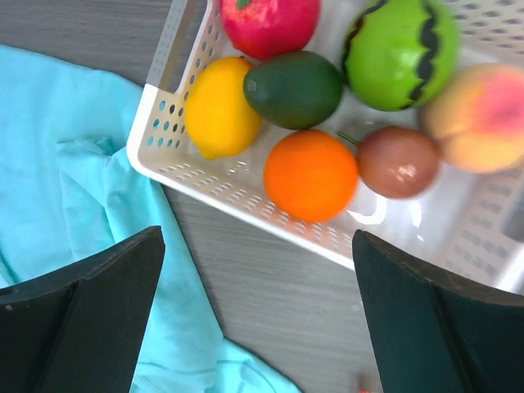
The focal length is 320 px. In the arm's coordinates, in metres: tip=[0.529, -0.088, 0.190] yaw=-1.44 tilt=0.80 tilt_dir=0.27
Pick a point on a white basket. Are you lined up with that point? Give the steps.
White basket: pixel (452, 227)
Spot straight below the gripper: (277, 207)
Gap right in the image ~ 0.155 m
Gap up in the image ~ -0.020 m
Image right, in the arm's axes = (cos(yaw), sin(yaw)) = (cos(-1.44), sin(-1.44)) = (0.130, -0.991)
Image up, in the arm's axes = (-sin(yaw), cos(yaw)) = (0.991, 0.130)
Move = gap right * image right + gap up * image up = 0.155 * (0.130, -0.991) + (-0.020) * (0.991, 0.130) = (0.000, -0.156) m
Target = tip + move = (0.529, -0.088) + (0.000, -0.156) = (0.529, -0.244) m
Length of the move = sqrt(0.000**2 + (-0.156)**2) = 0.156 m
Lined up (within 0.02 m)? 0.156 >= 0.02, so no
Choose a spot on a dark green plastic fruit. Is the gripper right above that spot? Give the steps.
Dark green plastic fruit: pixel (293, 89)
Spot straight below the gripper: (277, 207)
Gap right in the image ~ 0.011 m
Gap up in the image ~ 0.086 m
Image right, in the arm's axes = (cos(yaw), sin(yaw)) = (cos(-1.44), sin(-1.44)) = (0.130, -0.991)
Image up, in the arm's axes = (-sin(yaw), cos(yaw)) = (0.991, 0.130)
Move = gap right * image right + gap up * image up = 0.011 * (0.130, -0.991) + 0.086 * (0.991, 0.130) = (0.087, 0.000) m
Target = tip + move = (0.529, -0.088) + (0.087, 0.000) = (0.616, -0.088) m
Length of the move = sqrt(0.087**2 + 0.000**2) = 0.087 m
Lined up (within 0.02 m)? 0.087 >= 0.02, so no
